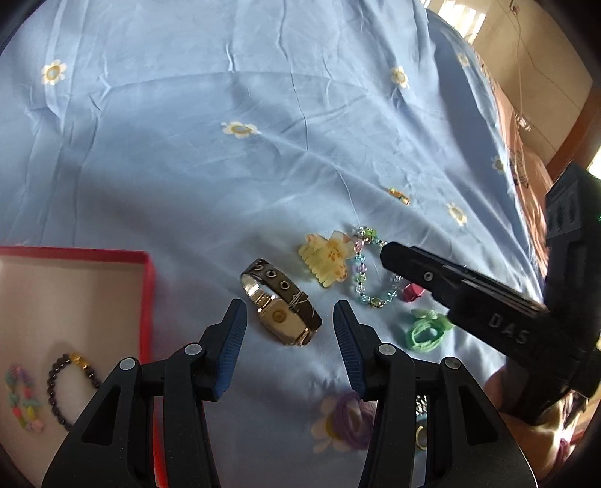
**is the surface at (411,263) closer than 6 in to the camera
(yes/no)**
yes

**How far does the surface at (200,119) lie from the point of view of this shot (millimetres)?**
around 242 mm

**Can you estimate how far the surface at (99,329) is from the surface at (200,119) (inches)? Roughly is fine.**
around 10 in

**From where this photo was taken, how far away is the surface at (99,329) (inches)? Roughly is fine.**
around 5 in

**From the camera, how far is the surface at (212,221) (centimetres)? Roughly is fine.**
around 18 cm

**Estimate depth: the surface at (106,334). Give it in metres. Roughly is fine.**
around 0.11 m

